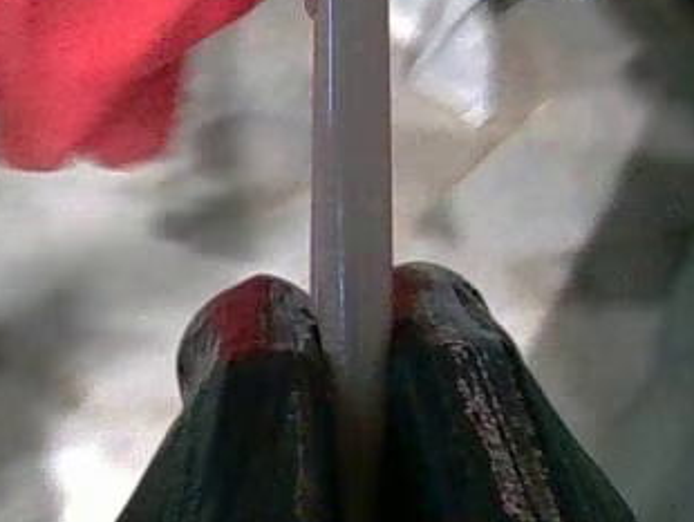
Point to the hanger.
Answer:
[345, 7]

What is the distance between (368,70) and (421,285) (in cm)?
2.1

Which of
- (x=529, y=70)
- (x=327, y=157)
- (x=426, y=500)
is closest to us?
(x=426, y=500)

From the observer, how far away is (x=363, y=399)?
78 millimetres

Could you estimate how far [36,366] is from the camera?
2.476ft

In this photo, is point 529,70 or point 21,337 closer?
point 21,337

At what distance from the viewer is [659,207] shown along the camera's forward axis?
3.109ft

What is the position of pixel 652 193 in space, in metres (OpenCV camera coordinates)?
(0.310, -0.070, 0.951)

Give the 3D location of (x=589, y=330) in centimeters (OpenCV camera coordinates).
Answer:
(23.2, 6.7, 89.6)

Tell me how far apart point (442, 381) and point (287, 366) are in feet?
0.041

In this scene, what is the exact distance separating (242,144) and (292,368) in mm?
824

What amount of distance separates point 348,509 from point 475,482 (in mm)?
16

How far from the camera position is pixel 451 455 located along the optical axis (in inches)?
2.60

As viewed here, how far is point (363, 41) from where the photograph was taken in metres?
0.088

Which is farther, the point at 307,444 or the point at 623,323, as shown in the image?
the point at 623,323

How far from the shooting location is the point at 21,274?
783 millimetres

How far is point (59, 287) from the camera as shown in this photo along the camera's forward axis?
785mm

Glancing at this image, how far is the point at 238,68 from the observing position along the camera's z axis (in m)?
0.910
